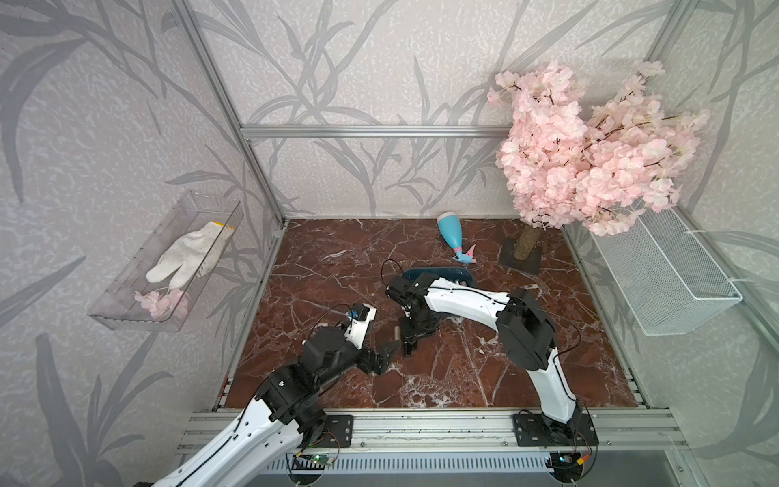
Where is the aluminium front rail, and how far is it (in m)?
(448, 432), 0.762 m
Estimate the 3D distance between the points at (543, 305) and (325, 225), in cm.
86.1
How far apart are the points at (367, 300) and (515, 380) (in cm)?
50.3
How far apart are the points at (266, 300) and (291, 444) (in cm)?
50.1
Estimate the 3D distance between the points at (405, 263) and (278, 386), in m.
0.628
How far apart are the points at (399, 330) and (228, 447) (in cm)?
51.3
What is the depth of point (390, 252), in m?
1.123
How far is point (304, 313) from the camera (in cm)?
96.7
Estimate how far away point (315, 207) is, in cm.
123.7
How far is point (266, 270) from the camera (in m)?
1.126
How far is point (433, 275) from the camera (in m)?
0.687
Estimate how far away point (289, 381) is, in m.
0.542
